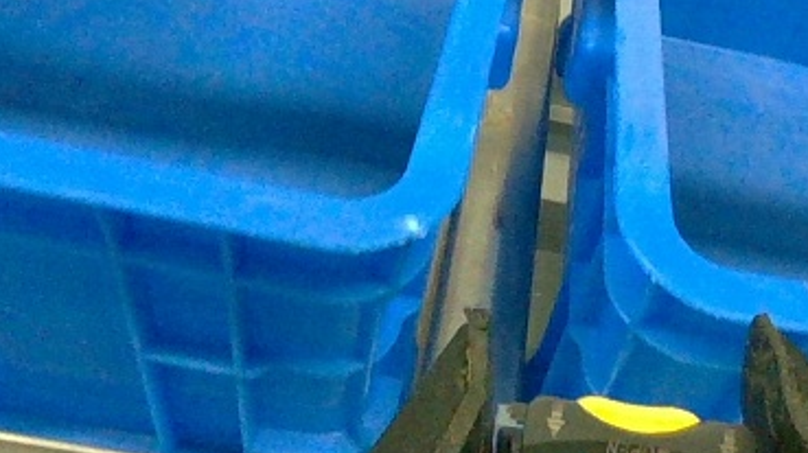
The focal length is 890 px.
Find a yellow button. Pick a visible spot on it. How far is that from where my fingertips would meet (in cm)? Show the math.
Where the fingertips would meet: pixel (618, 358), depth: about 10.1 cm
Yellow button: pixel (625, 416), depth: about 9.6 cm
Ahead = object depth - fingertip depth = 9.6 - 10.1 = -0.5 cm
Right of the fingertips: about 0.0 cm
Down from the fingertips: about 0.5 cm
Total distance = sqrt(ahead^2 + right^2 + down^2) = sqrt((-0.5)^2 + 0.0^2 + 0.5^2) = 0.7 cm
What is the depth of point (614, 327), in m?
0.250
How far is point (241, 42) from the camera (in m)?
0.467
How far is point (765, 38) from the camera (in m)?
0.536
